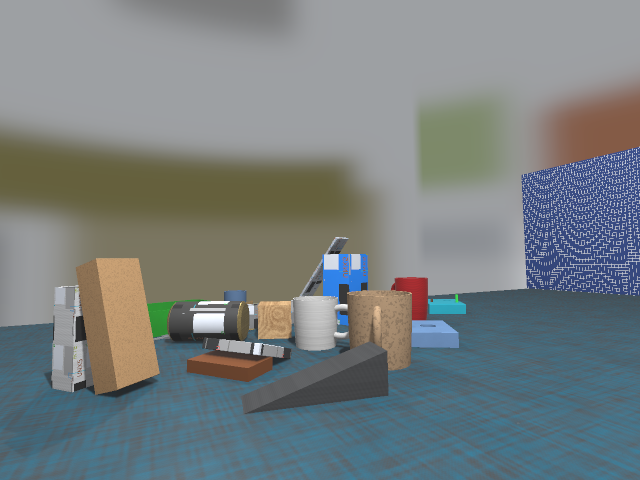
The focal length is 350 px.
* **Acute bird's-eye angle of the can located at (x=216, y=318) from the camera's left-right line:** 3°
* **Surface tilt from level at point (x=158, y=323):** 90°
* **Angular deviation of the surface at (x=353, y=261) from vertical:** 0°
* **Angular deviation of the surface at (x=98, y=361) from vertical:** 0°
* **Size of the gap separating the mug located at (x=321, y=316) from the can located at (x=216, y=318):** 87mm
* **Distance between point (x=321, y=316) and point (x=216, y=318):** 175mm
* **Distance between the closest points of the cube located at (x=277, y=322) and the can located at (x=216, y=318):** 16mm
